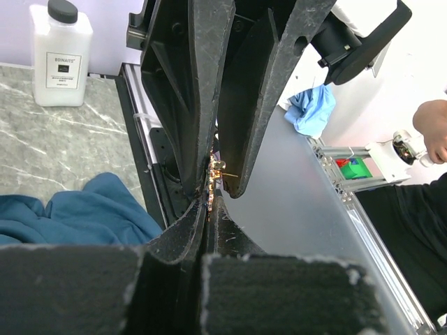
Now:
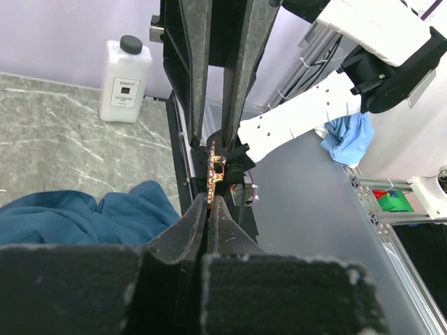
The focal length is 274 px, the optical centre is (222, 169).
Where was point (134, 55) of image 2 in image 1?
[69, 24]
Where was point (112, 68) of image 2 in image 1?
[42, 41]
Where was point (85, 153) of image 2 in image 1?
[22, 147]
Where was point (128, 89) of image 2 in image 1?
[66, 67]
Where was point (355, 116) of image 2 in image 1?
[317, 86]
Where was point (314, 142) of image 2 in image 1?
[278, 115]
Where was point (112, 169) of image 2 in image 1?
[59, 164]
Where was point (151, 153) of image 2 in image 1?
[104, 141]
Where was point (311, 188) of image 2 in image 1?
[278, 163]
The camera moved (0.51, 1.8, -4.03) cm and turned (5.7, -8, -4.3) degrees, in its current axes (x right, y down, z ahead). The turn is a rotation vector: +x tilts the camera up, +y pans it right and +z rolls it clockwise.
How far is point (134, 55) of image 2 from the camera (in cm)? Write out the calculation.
Match in image 1: (69, 24)
Lens distortion: small
Without the rotation = (69, 24) rotated by (-5.7, 8, 4.3) degrees = (130, 56)
Disparity in x = 130 - 134 = -4 px, too small to triangulate
Estimated depth ≈ 46.3 cm
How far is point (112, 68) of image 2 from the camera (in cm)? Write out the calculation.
Match in image 1: (42, 41)
Lens distortion: small
Without the rotation = (42, 41) rotated by (-5.7, 8, 4.3) degrees = (106, 70)
Disparity in x = 106 - 112 = -6 px, too small to triangulate
Estimated depth ≈ 46.3 cm
